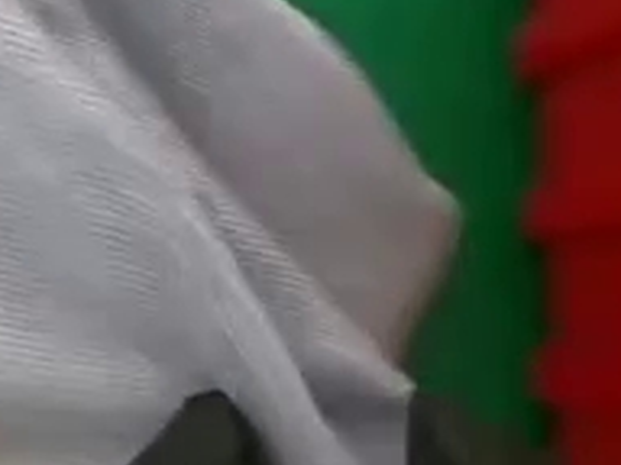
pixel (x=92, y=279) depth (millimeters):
112
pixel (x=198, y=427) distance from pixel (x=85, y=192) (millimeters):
32
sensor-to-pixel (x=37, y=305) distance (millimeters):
112
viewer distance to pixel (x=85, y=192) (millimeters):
111
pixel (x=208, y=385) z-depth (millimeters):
111
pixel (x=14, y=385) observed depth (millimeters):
111
